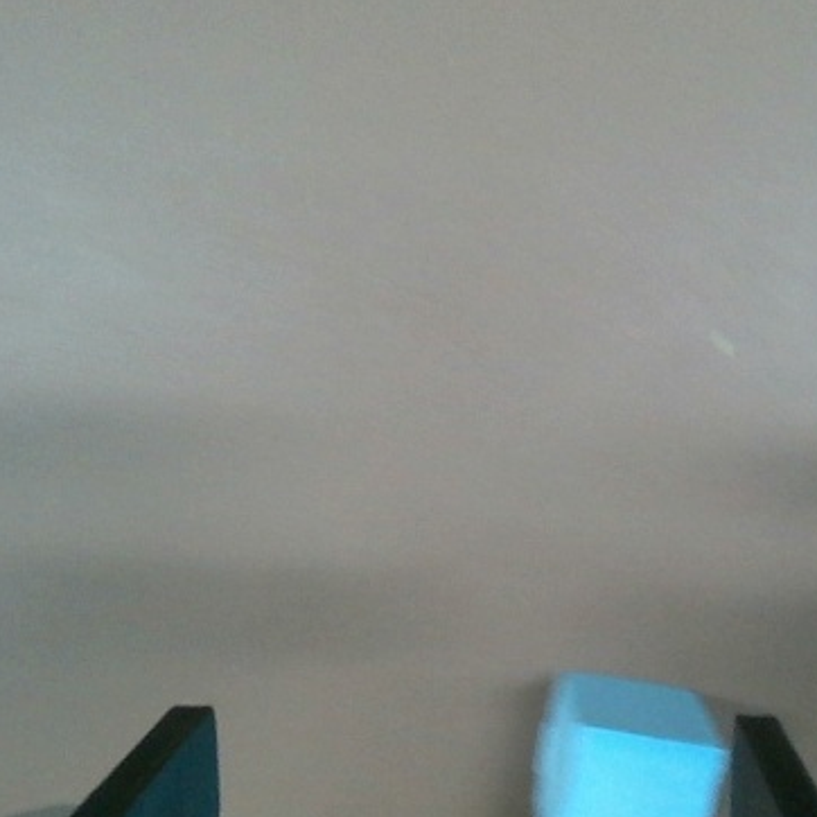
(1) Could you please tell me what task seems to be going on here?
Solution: The gripper seems to be handling or reaching for a light blue block on a plain surface.
(2) Left or right of the gripper: the blue block near (630, 784)?
Solution: Right.
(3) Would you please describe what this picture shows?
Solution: A slightly blurry view shows a light blue block near the right one of two dark gripper fingers, against a plain greyish surface.
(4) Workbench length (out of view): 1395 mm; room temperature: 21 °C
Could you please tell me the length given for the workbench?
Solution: 1395 mm
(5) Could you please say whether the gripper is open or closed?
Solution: The gripper is open, with its fingers spread wide apart.
(6) Estimate how much forward motion is left before the fingertips come level with the blue block near (630, 784). Roughly is fine.
Solution: 16 cm.
